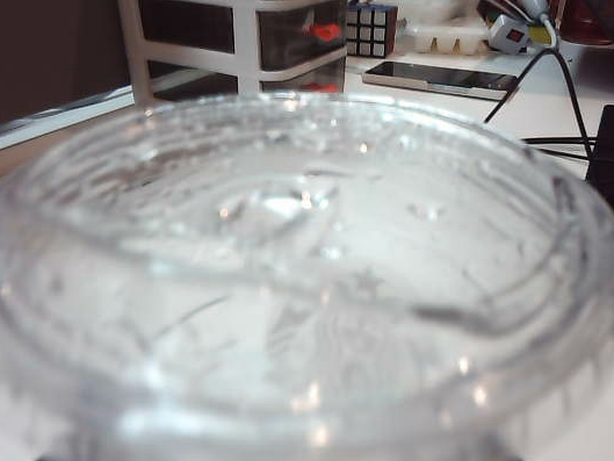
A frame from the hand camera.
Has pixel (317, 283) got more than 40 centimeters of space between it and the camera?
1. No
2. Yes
1
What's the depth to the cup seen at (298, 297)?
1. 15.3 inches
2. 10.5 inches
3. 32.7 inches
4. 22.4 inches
2
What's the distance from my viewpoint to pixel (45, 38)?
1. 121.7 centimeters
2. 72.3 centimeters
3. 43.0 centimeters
3
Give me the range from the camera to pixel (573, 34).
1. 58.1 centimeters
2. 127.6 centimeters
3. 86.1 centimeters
3
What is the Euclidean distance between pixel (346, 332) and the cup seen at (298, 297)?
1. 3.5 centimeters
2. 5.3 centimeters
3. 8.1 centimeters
1
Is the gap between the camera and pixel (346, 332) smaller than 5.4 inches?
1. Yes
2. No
2
